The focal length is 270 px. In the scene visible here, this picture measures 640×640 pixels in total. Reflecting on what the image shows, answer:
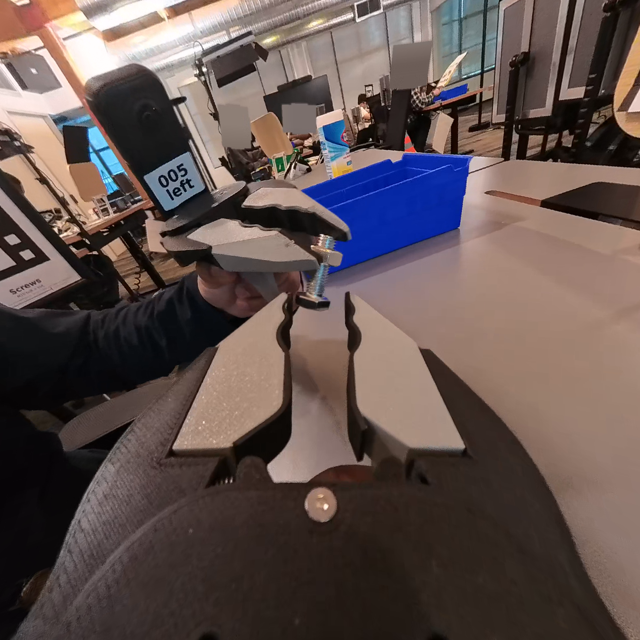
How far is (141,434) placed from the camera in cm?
6.5

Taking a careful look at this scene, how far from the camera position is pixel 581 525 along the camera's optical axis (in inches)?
5.43

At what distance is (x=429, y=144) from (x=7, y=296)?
188.02 inches

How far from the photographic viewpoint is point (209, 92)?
137.6cm

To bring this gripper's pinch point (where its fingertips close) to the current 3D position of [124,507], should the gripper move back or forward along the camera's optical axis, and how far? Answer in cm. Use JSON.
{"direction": "back", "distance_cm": 10.0}

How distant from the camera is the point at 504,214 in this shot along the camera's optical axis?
0.438 meters

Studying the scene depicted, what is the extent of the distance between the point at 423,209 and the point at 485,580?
0.439 metres

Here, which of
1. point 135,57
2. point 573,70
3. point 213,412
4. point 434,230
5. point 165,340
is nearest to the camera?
point 213,412

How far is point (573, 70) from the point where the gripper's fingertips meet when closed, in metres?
0.973

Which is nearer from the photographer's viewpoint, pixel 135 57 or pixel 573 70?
pixel 573 70

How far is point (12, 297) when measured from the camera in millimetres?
626

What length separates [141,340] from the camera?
0.314m

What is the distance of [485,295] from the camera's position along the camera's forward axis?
0.973 ft

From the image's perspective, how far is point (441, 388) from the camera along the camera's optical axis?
0.258ft

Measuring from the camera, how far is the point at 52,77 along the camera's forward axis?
13.381ft

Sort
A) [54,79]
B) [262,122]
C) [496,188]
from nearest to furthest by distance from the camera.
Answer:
1. [496,188]
2. [262,122]
3. [54,79]

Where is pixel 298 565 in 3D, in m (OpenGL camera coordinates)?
(-0.003, -0.039, -0.043)

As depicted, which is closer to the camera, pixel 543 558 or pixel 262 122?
pixel 543 558

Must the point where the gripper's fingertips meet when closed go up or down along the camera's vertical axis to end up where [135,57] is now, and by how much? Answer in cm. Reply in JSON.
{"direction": "up", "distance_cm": 435.5}

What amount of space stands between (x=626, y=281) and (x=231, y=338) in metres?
0.363

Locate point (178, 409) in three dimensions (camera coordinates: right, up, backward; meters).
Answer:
(-0.038, -0.024, -0.072)

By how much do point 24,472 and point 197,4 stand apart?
656.3cm

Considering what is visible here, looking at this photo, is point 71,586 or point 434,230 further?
point 434,230

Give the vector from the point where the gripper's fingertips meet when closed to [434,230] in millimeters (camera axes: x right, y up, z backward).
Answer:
(185, 130, -281)

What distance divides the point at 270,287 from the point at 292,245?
4.7 cm

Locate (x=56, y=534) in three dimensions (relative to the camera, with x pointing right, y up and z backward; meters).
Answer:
(-0.256, -0.208, -0.260)

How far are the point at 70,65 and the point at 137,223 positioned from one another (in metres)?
3.012
